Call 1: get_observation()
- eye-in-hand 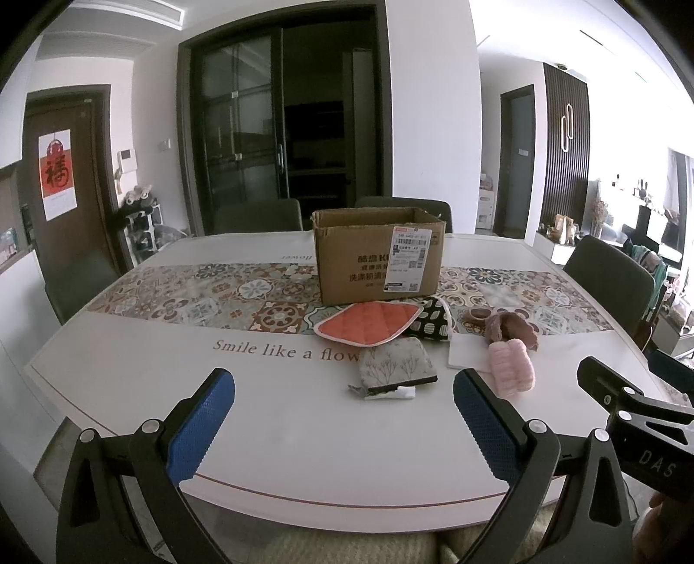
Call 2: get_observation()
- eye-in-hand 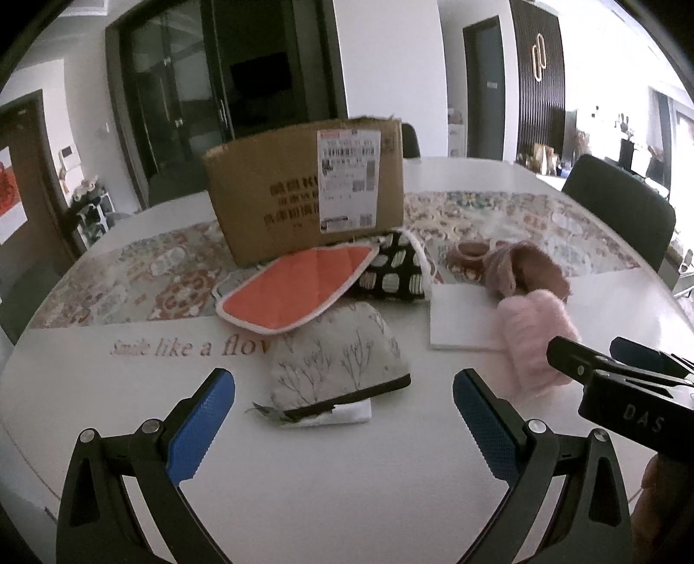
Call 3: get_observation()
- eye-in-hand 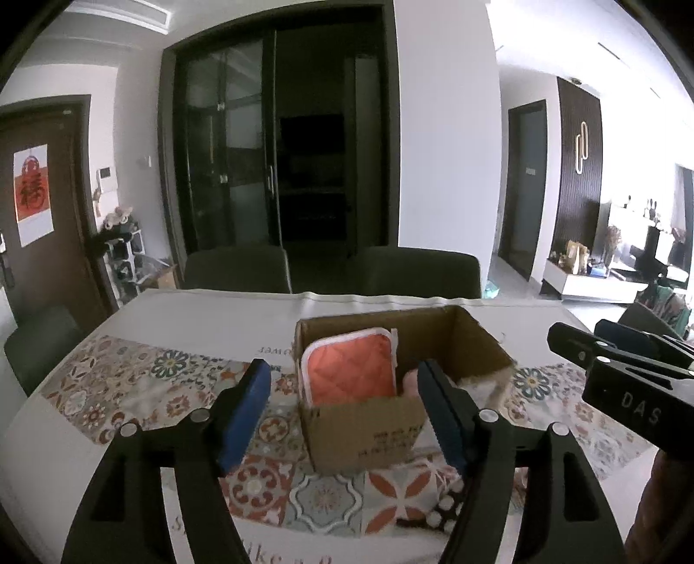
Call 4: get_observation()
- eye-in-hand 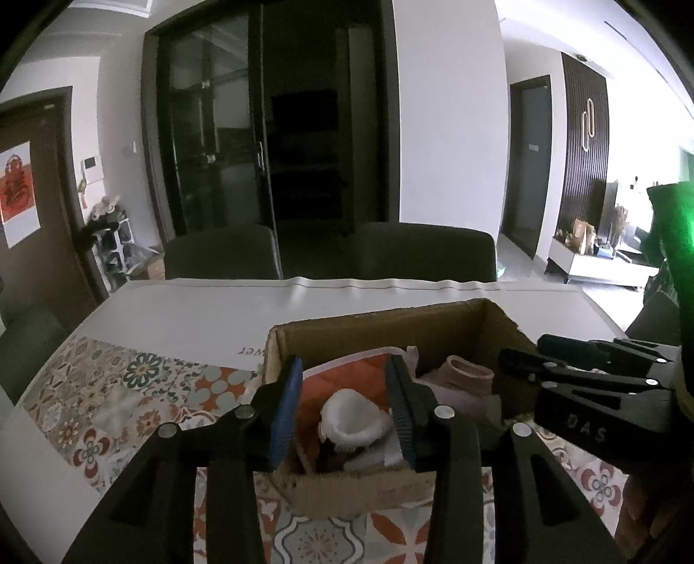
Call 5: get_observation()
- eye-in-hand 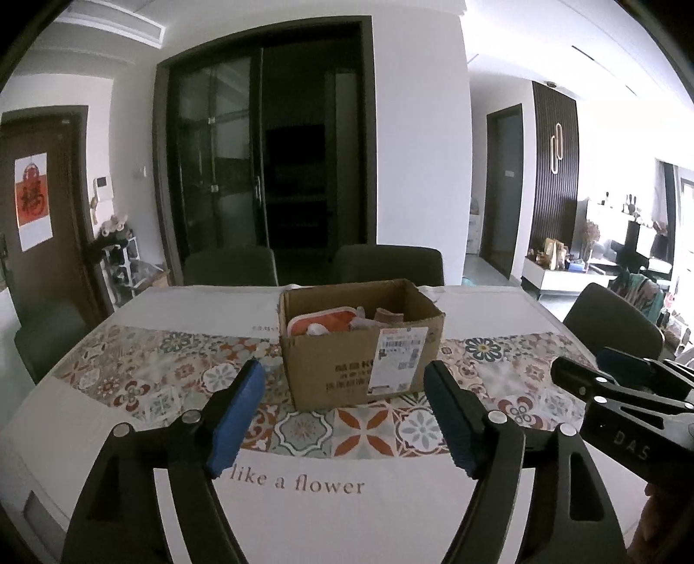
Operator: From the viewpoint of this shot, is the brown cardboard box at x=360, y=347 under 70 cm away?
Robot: yes
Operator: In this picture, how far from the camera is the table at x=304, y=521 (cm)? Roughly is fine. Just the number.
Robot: 23
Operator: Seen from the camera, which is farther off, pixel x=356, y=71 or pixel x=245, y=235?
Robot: pixel x=245, y=235
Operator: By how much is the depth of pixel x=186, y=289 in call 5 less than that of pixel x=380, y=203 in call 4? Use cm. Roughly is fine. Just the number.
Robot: 62
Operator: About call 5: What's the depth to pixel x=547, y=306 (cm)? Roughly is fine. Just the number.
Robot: 206
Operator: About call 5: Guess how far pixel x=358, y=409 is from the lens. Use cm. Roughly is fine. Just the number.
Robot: 41
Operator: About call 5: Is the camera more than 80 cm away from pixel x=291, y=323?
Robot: no
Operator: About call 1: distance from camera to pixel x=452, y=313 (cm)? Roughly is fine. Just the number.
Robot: 47
